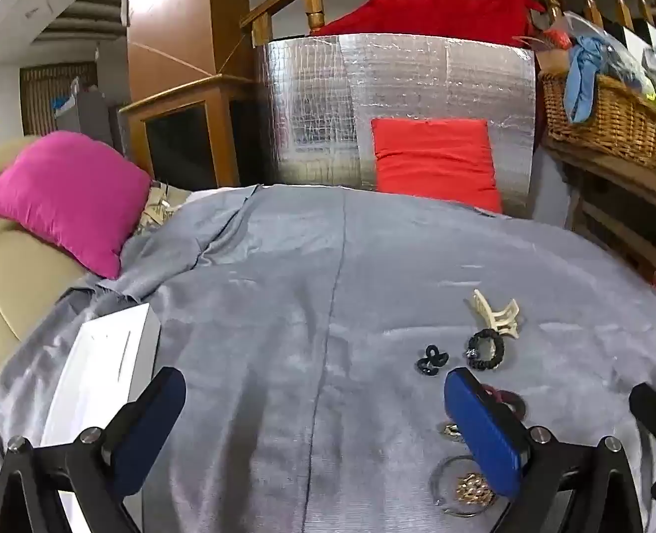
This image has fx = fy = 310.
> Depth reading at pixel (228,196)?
Approximately 73.6 cm.
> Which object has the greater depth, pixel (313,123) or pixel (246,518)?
That's pixel (313,123).
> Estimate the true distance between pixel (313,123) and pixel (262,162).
That's roughly 25.0 cm.
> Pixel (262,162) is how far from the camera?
It's 112.1 cm away.
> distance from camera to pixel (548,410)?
23.8 cm, roughly.
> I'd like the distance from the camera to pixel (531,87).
Pixel (531,87) sits about 75.3 cm away.
